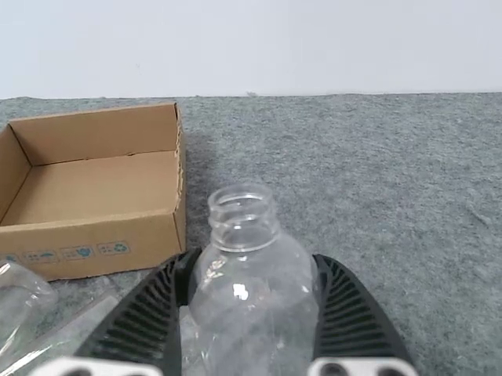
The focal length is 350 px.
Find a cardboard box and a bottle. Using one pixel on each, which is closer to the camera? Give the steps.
Cardboard box: pixel (92, 180), depth ~ 33.4 cm
Bottle: pixel (253, 303), depth ~ 10.9 cm
Comparison: 10.9 < 33.4
Closer: bottle
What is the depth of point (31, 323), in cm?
21.9
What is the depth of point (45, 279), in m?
0.246
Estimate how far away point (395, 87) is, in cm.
45.7
